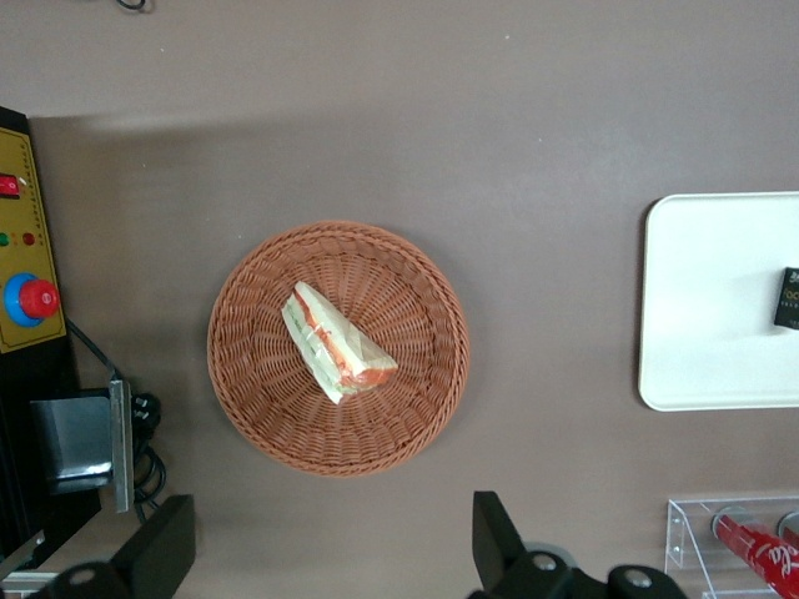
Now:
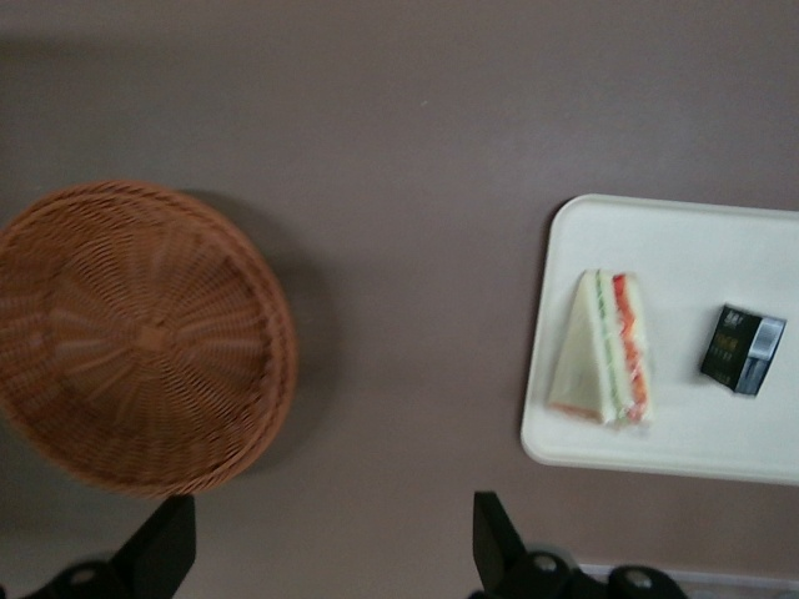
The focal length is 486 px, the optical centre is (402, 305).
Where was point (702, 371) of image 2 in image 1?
[775, 322]
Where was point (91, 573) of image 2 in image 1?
on the gripper
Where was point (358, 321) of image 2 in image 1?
[501, 314]
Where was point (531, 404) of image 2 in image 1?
[645, 365]
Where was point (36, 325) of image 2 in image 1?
[245, 346]
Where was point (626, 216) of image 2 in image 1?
[701, 208]
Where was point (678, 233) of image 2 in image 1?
[743, 216]
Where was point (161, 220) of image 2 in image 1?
[347, 249]
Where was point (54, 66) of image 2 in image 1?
[253, 142]
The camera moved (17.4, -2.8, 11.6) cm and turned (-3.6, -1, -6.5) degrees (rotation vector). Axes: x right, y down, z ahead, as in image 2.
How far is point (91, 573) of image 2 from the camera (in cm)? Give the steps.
Match in image 1: it moves with the camera, so can't triangulate
Estimated depth ≈ 9.6 cm
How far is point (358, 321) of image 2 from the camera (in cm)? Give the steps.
Match in image 1: (501, 314)
Lens distortion: small
Without the rotation = (501, 314) rotated by (3.6, 1, 6.5) degrees = (510, 295)
Parallax in x = 510 − 358 = 152 px
Pixels from centre = 510 − 402 = 108 px
Depth = (focal length × move right − pixels from centre × move ahead) ÷ parallax = (486 × 17.4 − 108 × 11.6) ÷ 152 = (8456.4 − 1252.8) ÷ 152 = 7203.6 ÷ 152 = 47.4 cm
